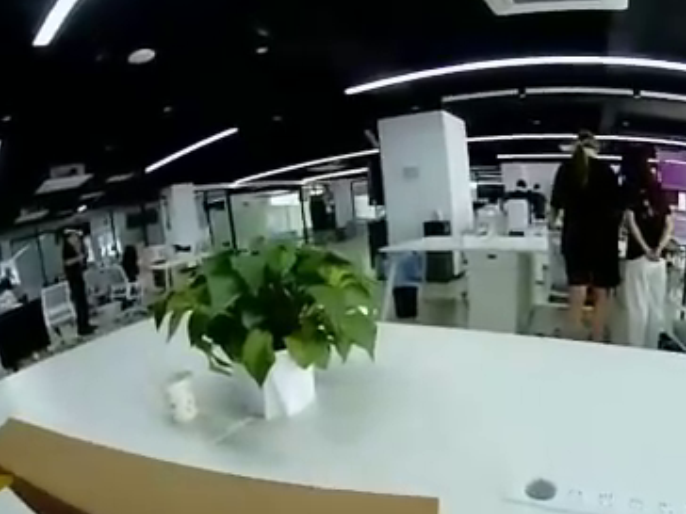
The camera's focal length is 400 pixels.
is point [423, 328] more distant from the lens than point [464, 349]
yes
Which object lies further away from the lens, point [536, 228] or point [494, 490]?
point [536, 228]
I need the actual distance from point [411, 66] to point [494, 490], not the on-screen one.
413.2 cm
